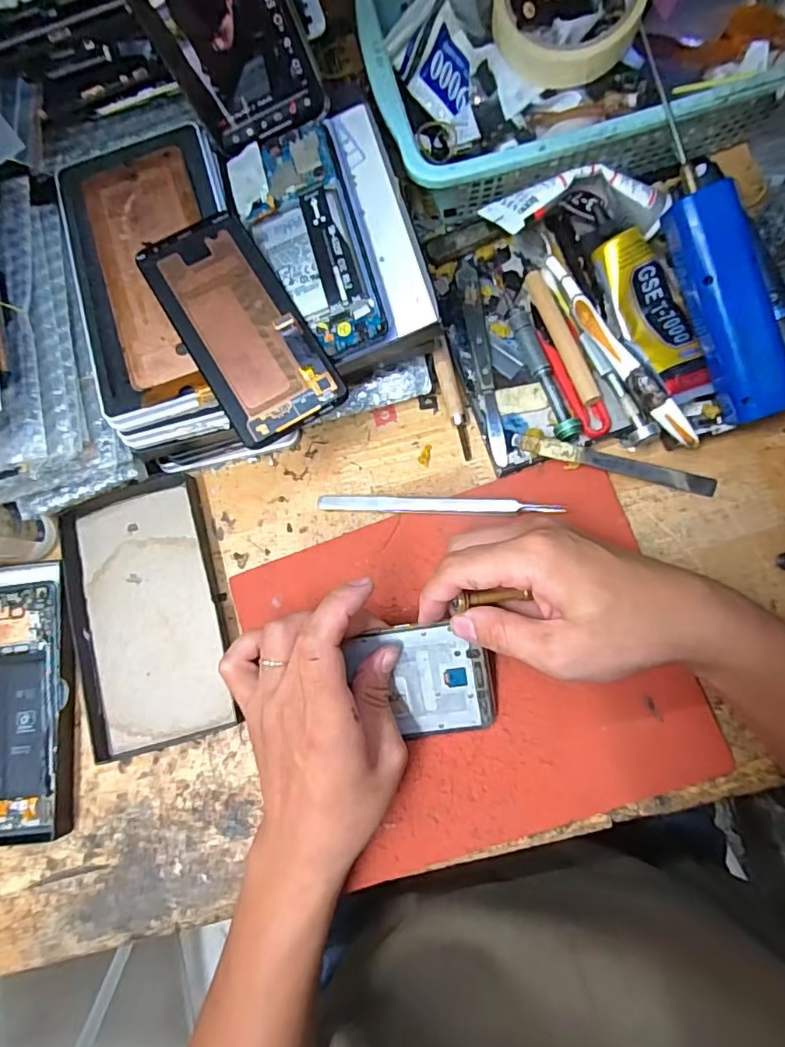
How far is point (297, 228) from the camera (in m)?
0.326
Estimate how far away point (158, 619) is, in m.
0.370
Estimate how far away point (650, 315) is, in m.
0.338
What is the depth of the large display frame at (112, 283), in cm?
33.4
